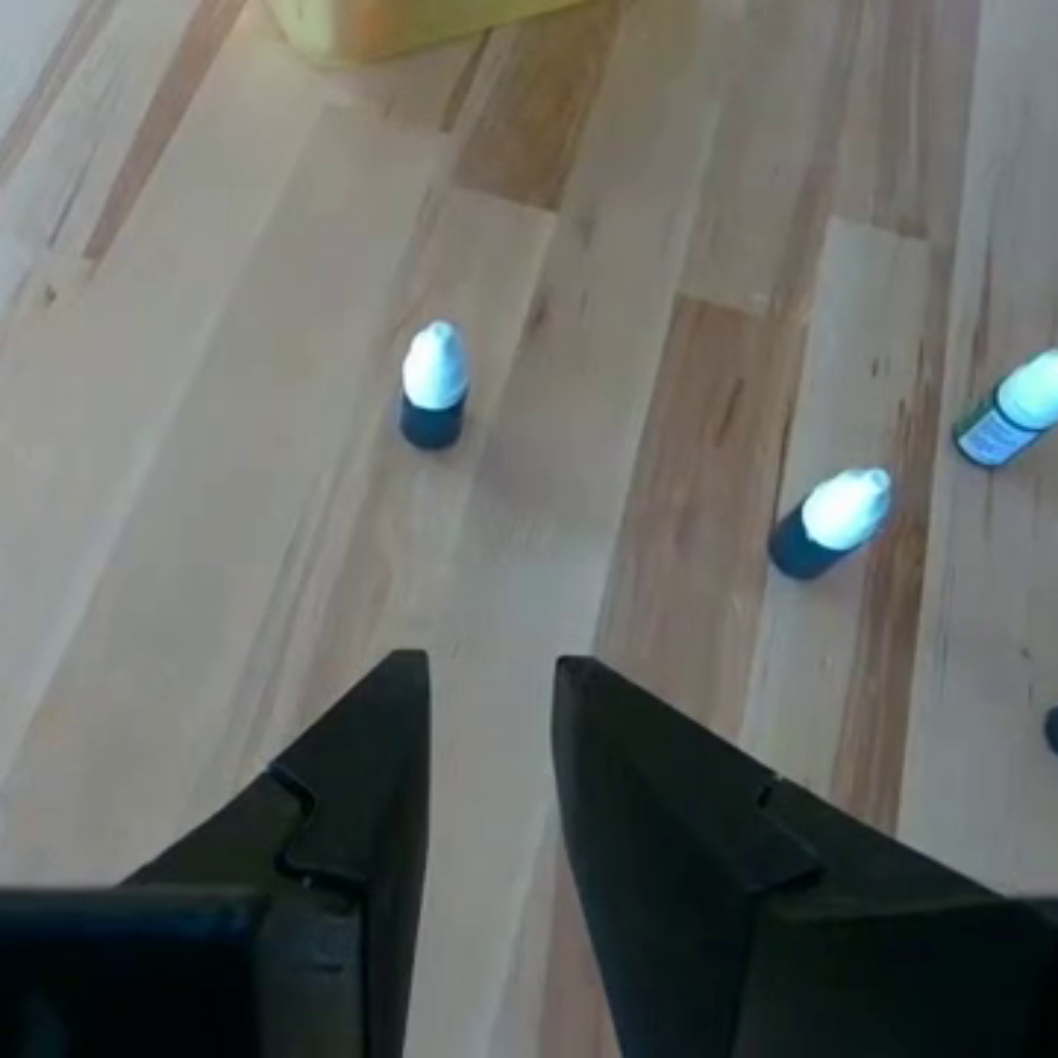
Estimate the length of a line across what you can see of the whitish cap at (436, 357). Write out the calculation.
Physical size ≈ 2.3 cm
Opposite edges: (436, 324), (436, 409)
Size in the image = 409 - 324 = 85 px
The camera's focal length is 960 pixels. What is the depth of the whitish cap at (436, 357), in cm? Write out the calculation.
Distance from the camera = focal length · physical size / size in the image = 960 · 2.3 / 85 = 26.0 cm
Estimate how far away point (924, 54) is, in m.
0.360
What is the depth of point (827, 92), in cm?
35.0
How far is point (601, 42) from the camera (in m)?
0.355
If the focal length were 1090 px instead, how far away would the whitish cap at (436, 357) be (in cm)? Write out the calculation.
Distance from the camera = focal length · physical size / size in the image = 1090 · 2.3 / 85 = 29.5 cm
